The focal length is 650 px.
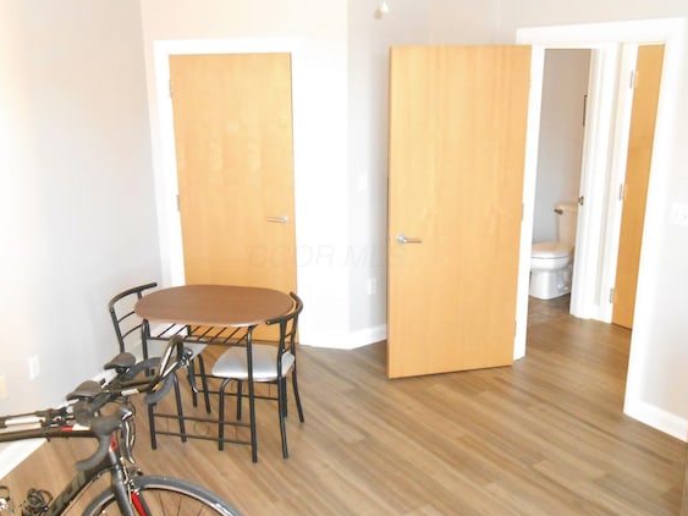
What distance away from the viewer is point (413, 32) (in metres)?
4.28

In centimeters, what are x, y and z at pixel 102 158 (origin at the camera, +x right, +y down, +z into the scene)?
(-144, -59, 382)

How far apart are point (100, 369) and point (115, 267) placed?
2.07 feet

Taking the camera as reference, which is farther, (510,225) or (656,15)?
(510,225)

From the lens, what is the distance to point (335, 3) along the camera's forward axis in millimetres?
3899

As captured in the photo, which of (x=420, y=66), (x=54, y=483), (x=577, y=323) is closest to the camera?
(x=54, y=483)

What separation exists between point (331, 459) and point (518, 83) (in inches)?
91.9

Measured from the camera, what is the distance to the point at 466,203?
3.89m

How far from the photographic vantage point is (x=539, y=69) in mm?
3849

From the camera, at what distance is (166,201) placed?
4447 mm

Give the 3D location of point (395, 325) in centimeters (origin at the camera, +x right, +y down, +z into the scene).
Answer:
(31, 42, 398)

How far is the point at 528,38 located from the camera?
12.5ft

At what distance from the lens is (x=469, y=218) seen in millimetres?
3914

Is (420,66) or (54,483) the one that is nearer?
(54,483)

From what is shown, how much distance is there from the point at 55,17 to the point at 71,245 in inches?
47.3

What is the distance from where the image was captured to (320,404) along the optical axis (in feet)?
12.2

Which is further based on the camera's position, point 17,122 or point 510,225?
point 510,225

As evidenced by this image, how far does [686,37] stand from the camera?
9.97 ft

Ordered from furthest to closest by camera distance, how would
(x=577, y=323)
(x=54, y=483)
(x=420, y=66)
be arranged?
(x=577, y=323), (x=420, y=66), (x=54, y=483)

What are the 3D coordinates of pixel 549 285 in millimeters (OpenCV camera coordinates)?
(1718, 230, 5480)

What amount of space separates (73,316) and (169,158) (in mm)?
1311

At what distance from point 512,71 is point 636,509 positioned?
7.72 feet

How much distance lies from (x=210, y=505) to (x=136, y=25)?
129 inches
